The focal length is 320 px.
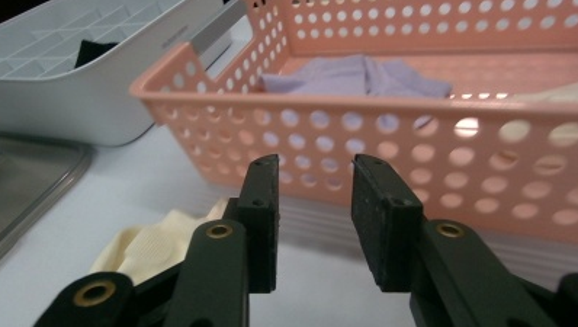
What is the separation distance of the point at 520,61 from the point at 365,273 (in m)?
0.22

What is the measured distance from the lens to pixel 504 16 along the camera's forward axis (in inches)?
9.96

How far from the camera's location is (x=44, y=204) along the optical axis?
0.25 m

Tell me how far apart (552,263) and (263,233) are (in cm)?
14.6

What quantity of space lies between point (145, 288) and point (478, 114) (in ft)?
0.38

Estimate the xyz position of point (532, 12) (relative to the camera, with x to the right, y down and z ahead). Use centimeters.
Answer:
(19.0, -11.8, 24.4)

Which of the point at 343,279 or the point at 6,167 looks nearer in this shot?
the point at 343,279

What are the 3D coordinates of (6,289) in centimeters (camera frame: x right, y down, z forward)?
(-18.3, 8.2, 20.5)

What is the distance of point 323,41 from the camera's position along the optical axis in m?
0.32

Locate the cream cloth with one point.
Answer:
[150,243]

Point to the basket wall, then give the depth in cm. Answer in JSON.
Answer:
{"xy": [420, 128], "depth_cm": 12.9}

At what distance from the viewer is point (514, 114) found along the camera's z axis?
0.352 feet

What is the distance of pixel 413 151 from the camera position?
0.14 metres

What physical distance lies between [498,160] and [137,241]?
0.20 m

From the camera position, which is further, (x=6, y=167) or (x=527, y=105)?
(x=6, y=167)

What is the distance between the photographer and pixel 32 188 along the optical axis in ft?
0.90

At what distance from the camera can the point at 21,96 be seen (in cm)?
27.3

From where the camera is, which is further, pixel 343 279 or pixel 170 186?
pixel 170 186

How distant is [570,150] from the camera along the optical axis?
110 mm
